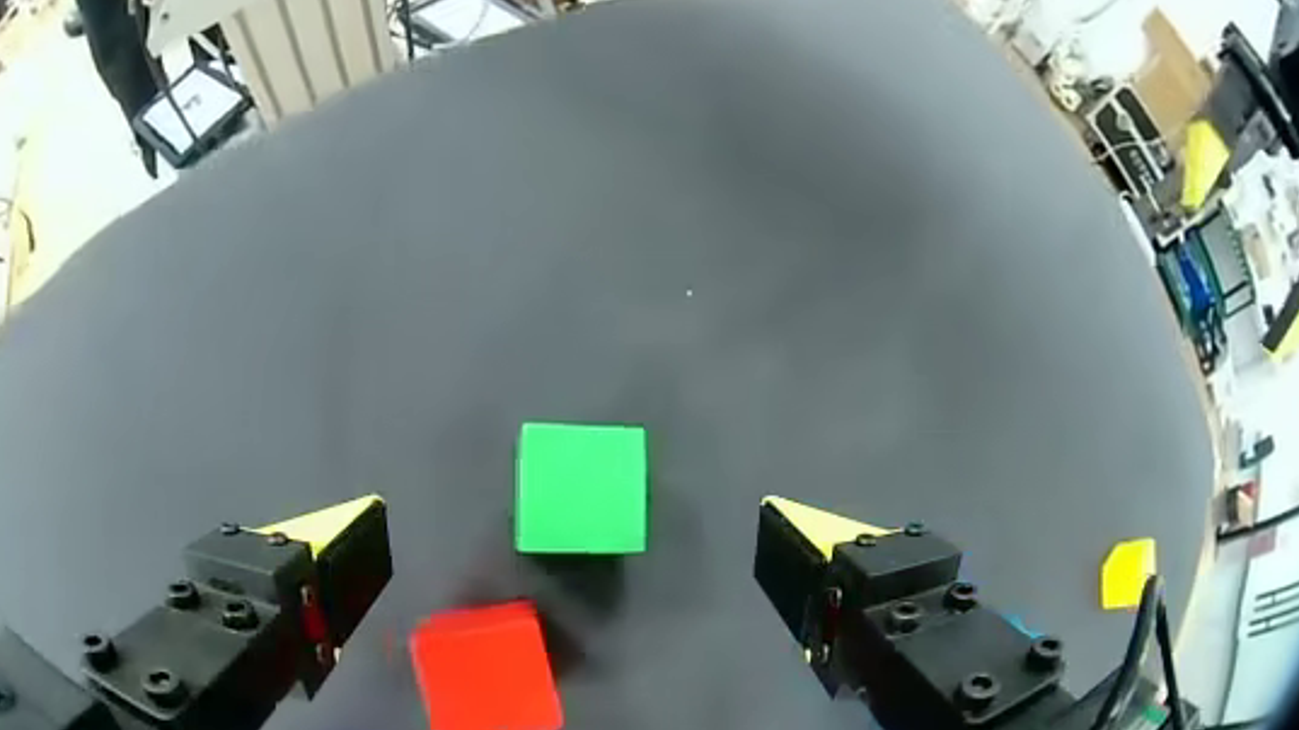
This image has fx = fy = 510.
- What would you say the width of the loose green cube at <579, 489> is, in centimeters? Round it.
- 3 cm
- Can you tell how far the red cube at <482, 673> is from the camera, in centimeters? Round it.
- 9 cm
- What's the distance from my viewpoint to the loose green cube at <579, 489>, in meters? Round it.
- 0.11 m
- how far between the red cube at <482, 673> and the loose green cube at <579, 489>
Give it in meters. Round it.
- 0.05 m
